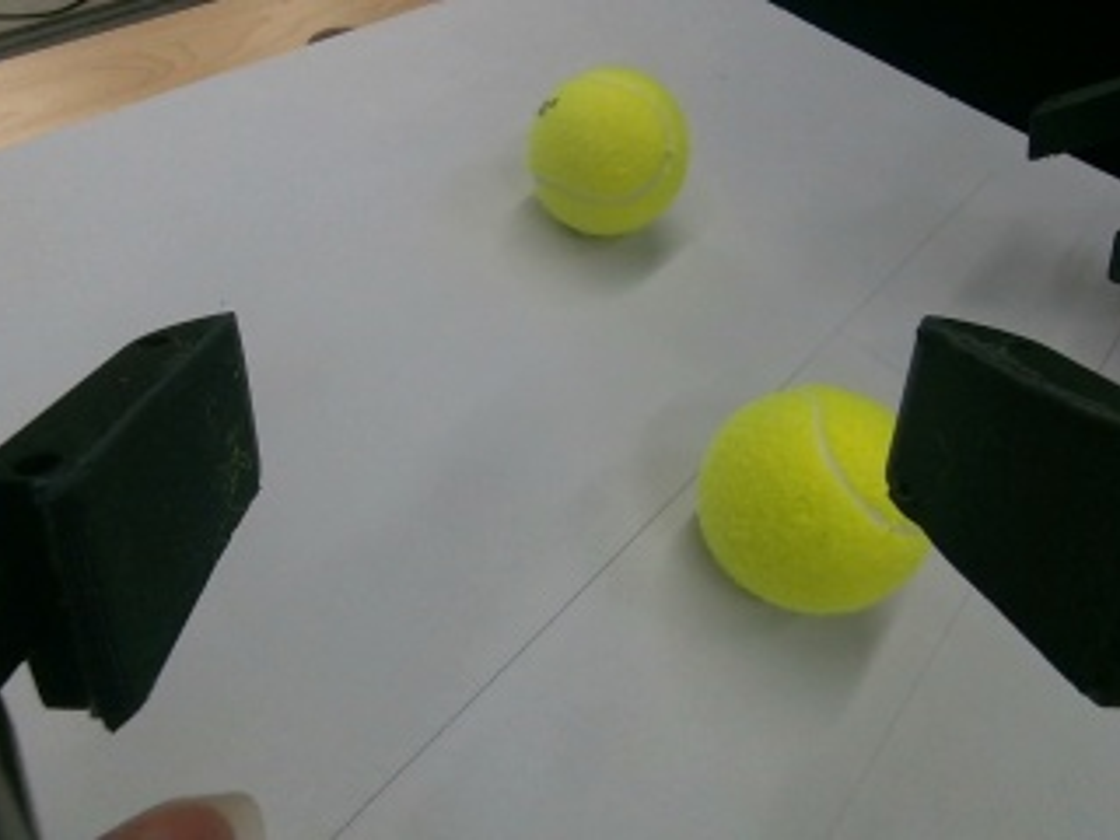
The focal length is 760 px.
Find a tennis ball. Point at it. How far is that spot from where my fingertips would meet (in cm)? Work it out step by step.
Where the fingertips would meet: pixel (558, 387), depth ≈ 10.8 cm
Tennis ball: pixel (817, 544), depth ≈ 19.6 cm
Ahead = object depth - fingertip depth = 19.6 - 10.8 = 8.8 cm
Right of the fingertips ≈ 7.1 cm
Down from the fingertips ≈ 3.7 cm
Straight-line distance = sqrt(ahead^2 + right^2 + down^2) = sqrt(8.8^2 + 7.1^2 + 3.7^2) = 11.9 cm
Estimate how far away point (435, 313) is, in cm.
29.3
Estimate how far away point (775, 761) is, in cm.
21.0
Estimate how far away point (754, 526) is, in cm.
20.4
